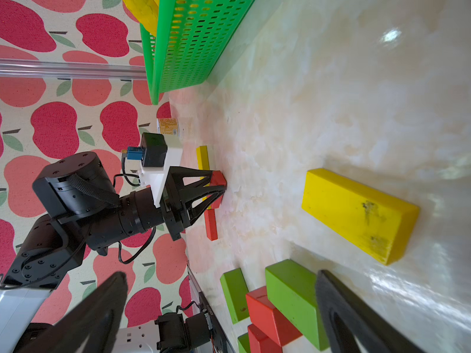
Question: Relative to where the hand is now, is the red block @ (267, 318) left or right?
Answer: right

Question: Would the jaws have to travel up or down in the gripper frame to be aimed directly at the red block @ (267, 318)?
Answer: down

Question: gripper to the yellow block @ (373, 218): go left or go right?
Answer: right

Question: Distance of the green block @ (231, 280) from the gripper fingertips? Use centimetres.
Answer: 23.3

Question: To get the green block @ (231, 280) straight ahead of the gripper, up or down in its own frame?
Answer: down

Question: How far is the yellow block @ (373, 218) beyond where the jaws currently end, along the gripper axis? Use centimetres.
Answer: 2.3

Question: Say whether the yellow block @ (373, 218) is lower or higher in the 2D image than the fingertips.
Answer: higher

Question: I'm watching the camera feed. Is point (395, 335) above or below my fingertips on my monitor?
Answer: below

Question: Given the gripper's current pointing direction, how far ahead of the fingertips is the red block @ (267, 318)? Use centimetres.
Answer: 5.1

